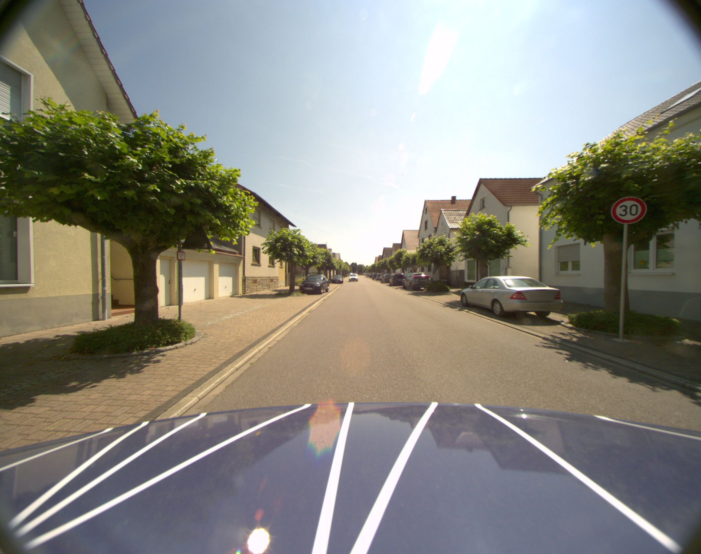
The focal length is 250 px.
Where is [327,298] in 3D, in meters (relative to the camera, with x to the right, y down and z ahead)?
(-1.75, 1.34, 17.39)

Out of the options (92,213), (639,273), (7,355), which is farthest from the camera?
(639,273)

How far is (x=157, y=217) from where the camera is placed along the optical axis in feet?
13.5

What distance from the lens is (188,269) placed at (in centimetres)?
1200

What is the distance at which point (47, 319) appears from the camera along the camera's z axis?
617cm

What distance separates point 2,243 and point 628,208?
1416 centimetres

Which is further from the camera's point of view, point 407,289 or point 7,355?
point 407,289

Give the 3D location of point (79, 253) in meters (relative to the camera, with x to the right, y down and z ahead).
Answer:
(-7.63, -0.74, 6.90)

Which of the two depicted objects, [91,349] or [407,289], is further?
[407,289]

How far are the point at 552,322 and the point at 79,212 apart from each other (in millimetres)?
11961

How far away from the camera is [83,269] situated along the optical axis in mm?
7016

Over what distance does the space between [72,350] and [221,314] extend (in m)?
4.72

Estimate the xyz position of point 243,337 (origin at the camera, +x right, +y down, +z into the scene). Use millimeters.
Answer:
(-2918, 1555, 6617)

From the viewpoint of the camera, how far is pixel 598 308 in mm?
10453

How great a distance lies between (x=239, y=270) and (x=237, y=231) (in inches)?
434

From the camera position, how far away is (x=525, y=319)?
339 inches

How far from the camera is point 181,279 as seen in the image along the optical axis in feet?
36.8

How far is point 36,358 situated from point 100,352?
57.6 inches

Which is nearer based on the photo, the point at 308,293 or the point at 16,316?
the point at 16,316

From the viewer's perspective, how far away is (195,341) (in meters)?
5.93

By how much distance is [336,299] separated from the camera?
16789mm

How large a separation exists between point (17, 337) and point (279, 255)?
469 inches

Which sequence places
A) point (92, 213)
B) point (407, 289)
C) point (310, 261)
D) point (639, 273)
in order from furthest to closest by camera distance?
point (407, 289)
point (310, 261)
point (639, 273)
point (92, 213)
